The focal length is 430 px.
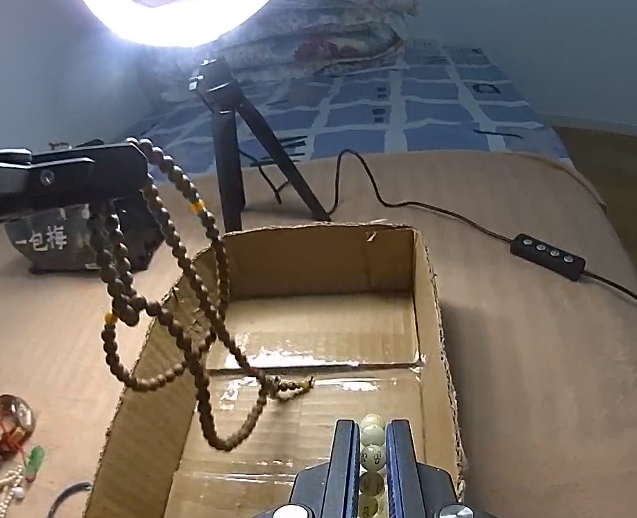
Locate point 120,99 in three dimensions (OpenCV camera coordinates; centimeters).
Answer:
(-55.6, -45.6, 104.5)

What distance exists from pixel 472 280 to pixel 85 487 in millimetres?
340

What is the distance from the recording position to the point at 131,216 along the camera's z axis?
1.395 ft

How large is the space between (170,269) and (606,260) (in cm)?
43.2

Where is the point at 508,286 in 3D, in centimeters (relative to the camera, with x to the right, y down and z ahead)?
(15.3, 1.9, 32.2)

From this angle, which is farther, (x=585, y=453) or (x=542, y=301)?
(x=542, y=301)

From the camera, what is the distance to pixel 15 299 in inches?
17.97

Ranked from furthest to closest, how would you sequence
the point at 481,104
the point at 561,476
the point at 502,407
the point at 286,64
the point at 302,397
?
the point at 286,64
the point at 481,104
the point at 302,397
the point at 502,407
the point at 561,476

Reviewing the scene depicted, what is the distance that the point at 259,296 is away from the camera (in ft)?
1.157

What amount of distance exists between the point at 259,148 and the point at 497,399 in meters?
0.577

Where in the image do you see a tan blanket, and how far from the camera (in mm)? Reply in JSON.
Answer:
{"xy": [554, 348], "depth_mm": 263}

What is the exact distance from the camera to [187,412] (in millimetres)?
264

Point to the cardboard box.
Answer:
(427, 305)

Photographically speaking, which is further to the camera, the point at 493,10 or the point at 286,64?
the point at 493,10

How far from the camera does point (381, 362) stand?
10.86 inches

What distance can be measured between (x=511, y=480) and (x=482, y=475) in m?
0.017

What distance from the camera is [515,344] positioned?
10.76 inches

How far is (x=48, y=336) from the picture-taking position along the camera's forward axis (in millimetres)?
381

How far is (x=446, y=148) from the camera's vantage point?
1.898 feet
